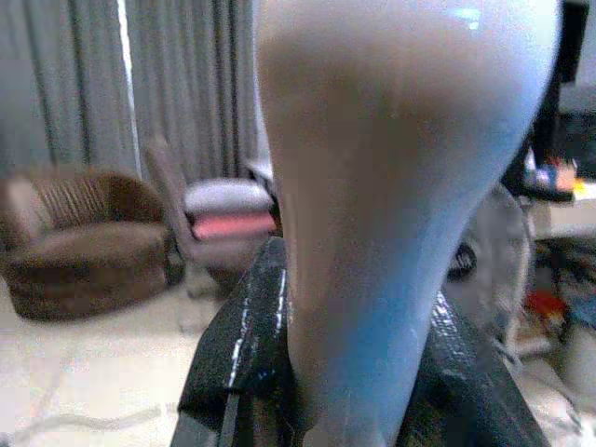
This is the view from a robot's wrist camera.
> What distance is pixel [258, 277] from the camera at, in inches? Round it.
3 in
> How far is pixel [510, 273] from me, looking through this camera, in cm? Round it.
91 cm
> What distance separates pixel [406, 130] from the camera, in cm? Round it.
5 cm
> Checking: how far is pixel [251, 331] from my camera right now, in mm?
58 mm
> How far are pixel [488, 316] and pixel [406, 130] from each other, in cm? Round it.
100 cm
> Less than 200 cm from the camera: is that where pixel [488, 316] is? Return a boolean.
true
